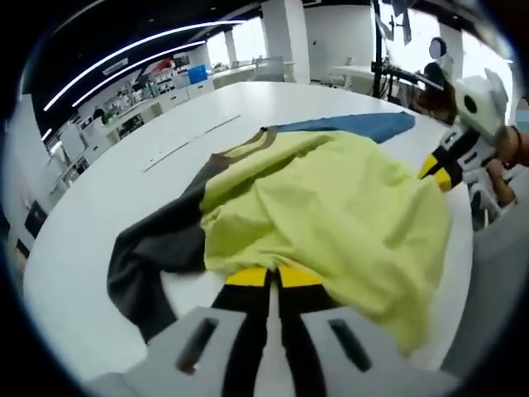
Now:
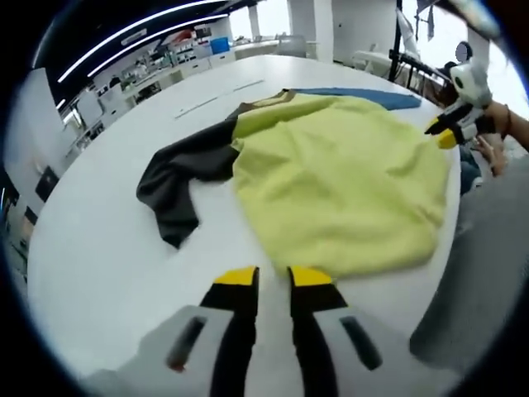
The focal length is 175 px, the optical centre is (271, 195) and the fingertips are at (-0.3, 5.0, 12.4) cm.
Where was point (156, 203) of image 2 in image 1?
[129, 309]
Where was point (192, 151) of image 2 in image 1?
[158, 234]
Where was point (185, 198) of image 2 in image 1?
[162, 301]
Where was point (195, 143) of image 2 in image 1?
[160, 223]
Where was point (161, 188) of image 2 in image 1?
[131, 287]
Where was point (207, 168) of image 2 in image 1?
[175, 258]
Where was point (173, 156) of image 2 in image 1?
[137, 242]
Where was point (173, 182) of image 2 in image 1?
[143, 280]
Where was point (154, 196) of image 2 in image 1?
[125, 299]
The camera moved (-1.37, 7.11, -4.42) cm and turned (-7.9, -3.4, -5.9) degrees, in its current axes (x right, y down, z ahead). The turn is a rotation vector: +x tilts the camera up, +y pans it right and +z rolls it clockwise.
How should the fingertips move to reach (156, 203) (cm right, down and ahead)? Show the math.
In image 1: (129, 309)
Lens distortion: too large to triangulate
Depth ≈ 16.6 cm
Right of the camera ≈ -12.9 cm
Down from the camera ≈ 0.9 cm
Offset = (right, down, depth) − fingertips = (-12.9, 0.9, 16.6) − (-0.3, 5.0, 12.4) = (-12.6, -4.1, 4.2) cm
Would closing now pinch that exact spot? no
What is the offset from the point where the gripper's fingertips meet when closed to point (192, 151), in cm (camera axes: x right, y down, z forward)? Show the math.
In image 1: (158, 234)
Lens distortion: too large to triangulate
Depth ≈ 23.2 cm
Right of the camera ≈ -11.6 cm
Down from the camera ≈ -6.4 cm
Offset = (right, down, depth) − fingertips = (-11.6, -6.4, 23.2) − (-0.3, 5.0, 12.4) = (-11.3, -11.4, 10.8) cm
Would closing now pinch that exact spot? no
